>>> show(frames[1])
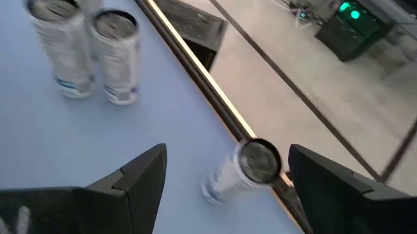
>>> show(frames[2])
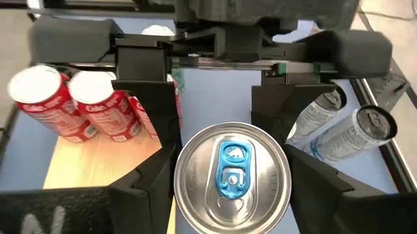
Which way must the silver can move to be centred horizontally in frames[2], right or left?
left
